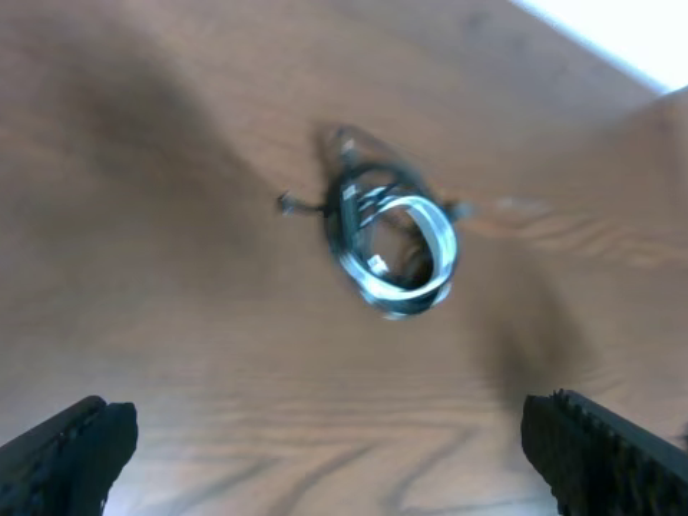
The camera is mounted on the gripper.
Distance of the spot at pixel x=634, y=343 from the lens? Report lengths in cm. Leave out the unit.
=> 59.8
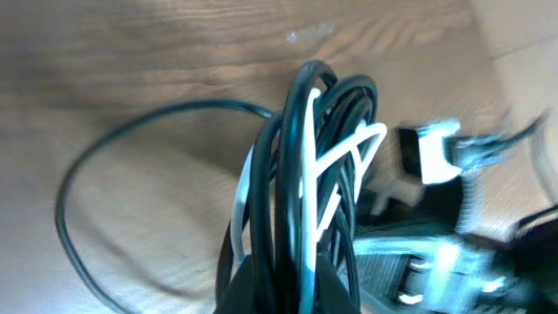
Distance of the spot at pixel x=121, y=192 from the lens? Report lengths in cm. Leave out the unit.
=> 28.6
